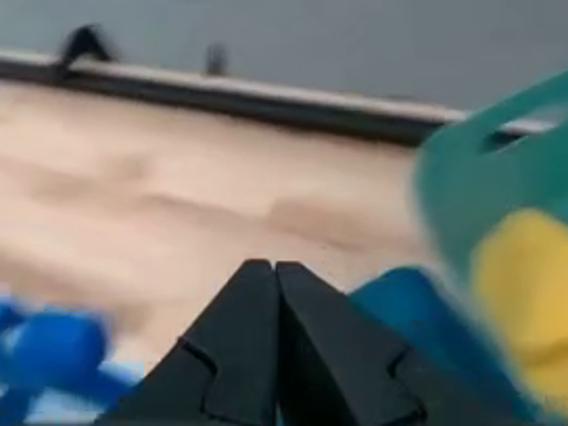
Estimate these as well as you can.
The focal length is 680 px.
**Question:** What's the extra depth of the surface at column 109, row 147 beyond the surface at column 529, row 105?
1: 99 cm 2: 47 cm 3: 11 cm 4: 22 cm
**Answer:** 4

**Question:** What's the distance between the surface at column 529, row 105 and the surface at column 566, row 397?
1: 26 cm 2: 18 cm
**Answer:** 2

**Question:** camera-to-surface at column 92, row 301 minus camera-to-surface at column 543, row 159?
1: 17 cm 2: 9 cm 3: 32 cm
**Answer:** 2

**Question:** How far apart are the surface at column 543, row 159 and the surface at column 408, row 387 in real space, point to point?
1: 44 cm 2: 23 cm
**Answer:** 1

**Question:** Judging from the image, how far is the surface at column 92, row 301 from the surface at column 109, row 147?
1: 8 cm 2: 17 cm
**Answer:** 2

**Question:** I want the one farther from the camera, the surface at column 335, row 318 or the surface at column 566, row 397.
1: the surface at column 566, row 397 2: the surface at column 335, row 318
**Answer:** 1

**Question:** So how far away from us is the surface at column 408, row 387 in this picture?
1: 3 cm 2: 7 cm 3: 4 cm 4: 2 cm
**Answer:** 2

